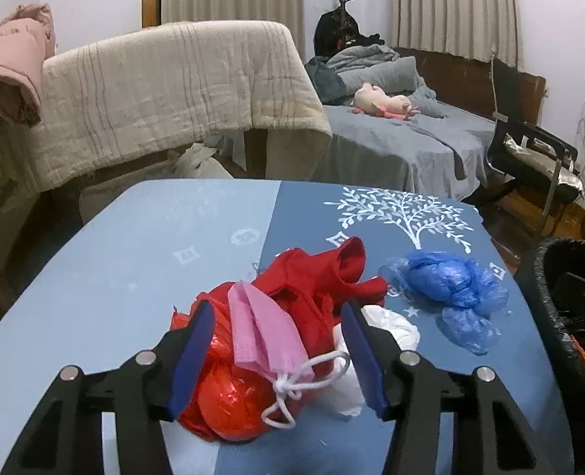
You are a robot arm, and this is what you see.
What's the length of the vector from the spot at pixel (497, 210) to the spot at pixel (286, 237)? In cm, please. Roughly is fine. Don't use digits.
one hundred seventy-six centimetres
What's the length of the vector from the spot at pixel (115, 217) to the spot at pixel (463, 372)? In cm, please. Roughly is fine. Don't use digits.
forty-four centimetres
What's the length of the vector from the spot at pixel (285, 109) to the spot at pixel (375, 364)? In cm, please. Roughly is fine. Don't use digits.
sixty centimetres
Which is at less depth: the spot at pixel (463, 372) or the spot at pixel (375, 364)?
the spot at pixel (375, 364)
How far does the camera sit from the spot at pixel (485, 344)? In cm, please. Roughly is fine. Don't use digits.
eighteen centimetres
Estimate the distance from the camera to the spot at pixel (286, 237). In cm, please. Roughly is fine. Don't use digits.
thirty centimetres
